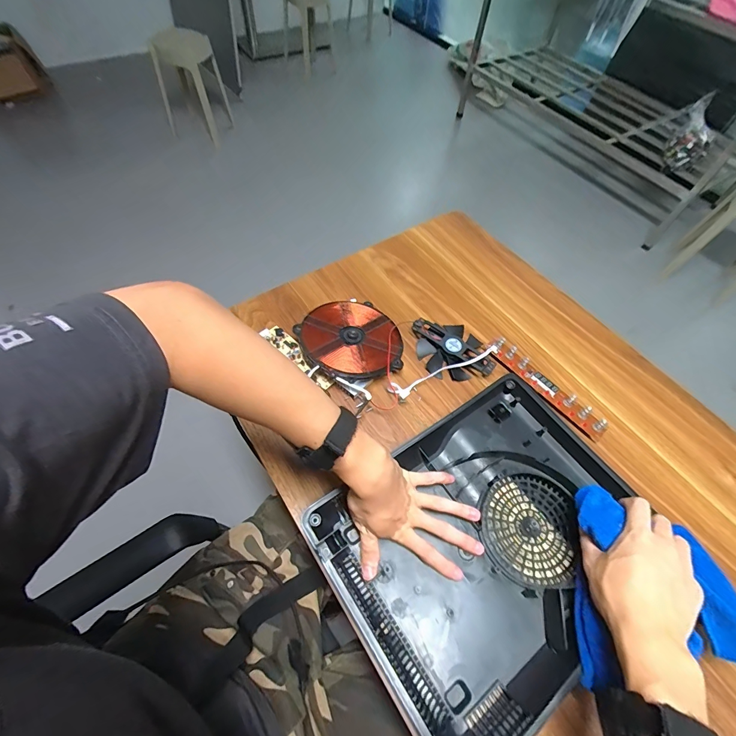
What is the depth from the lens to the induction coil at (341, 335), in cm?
57.3
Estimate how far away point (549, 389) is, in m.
0.55
